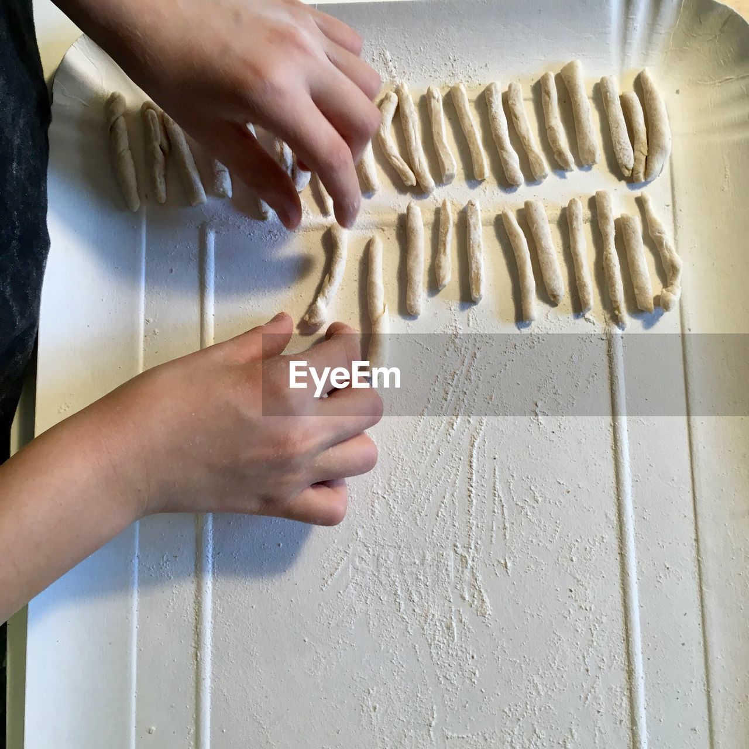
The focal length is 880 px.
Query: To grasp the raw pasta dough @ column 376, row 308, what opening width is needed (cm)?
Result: Somewhere near 0.7 centimetres.
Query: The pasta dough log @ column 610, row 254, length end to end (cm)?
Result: Looks like 5.3 centimetres.
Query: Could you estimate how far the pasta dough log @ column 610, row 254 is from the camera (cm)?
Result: About 33.6 centimetres from the camera.
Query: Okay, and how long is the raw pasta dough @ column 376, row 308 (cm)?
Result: Maybe 5.0 centimetres.
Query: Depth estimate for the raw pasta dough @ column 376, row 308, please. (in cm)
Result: Estimated at 33.6 centimetres.
